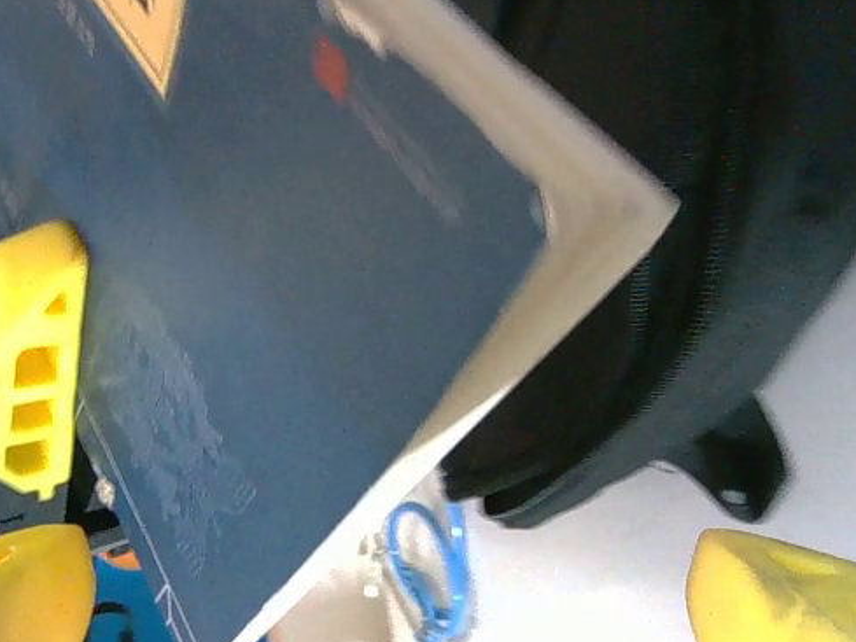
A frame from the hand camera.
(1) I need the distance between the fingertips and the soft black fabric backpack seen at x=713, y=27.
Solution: approx 17.1 cm
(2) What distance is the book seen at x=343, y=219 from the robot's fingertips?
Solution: 4.7 cm.
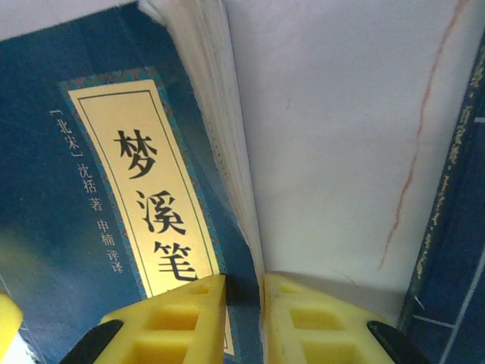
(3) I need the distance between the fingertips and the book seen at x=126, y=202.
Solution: approx 4.5 cm
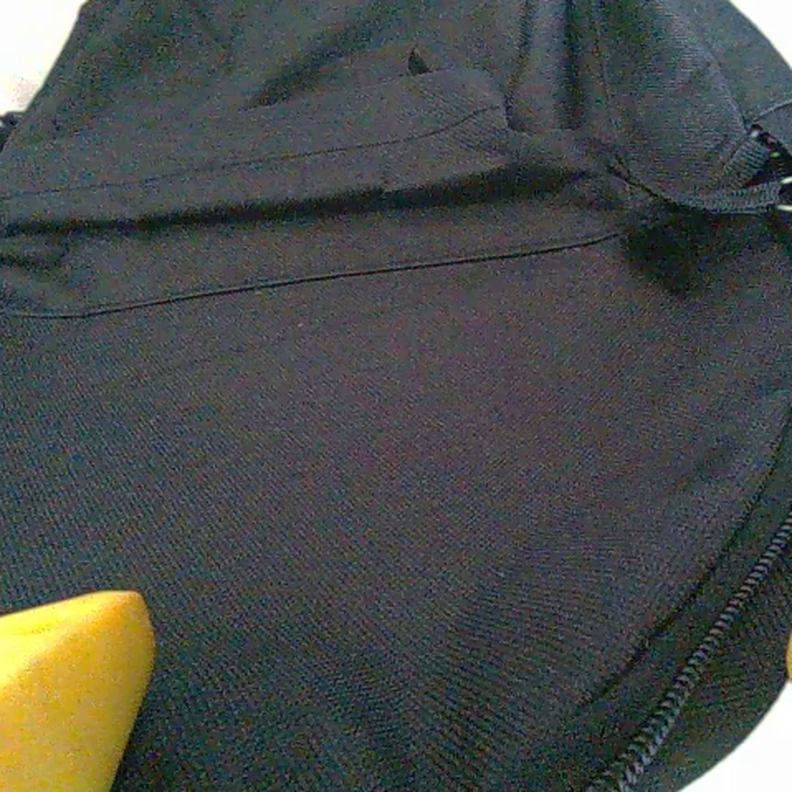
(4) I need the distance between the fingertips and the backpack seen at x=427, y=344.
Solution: approx 10.0 cm
